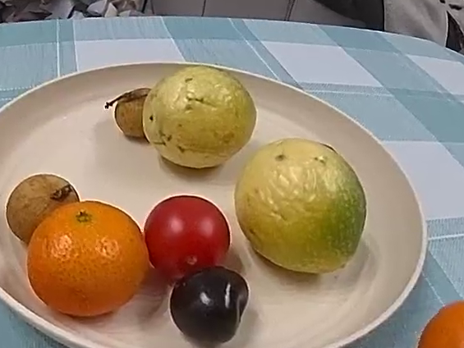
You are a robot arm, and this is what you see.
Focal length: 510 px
### Which way, up or down in the image, would the dark plum have to slide to end up at the cream plate @ (19, 129)? Return JSON.
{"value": "up"}

### Check this for me: is the dark plum narrower than 1 cm? Return JSON.
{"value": false}

### relative to the cream plate @ (19, 129), is the dark plum left or right in the picture? Return JSON.
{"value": "right"}

